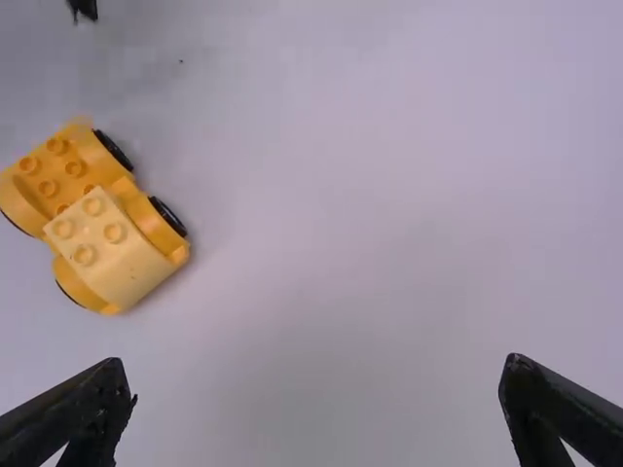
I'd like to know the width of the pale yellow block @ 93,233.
32 millimeters
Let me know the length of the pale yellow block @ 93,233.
I make the pale yellow block @ 93,233 about 53 millimeters.
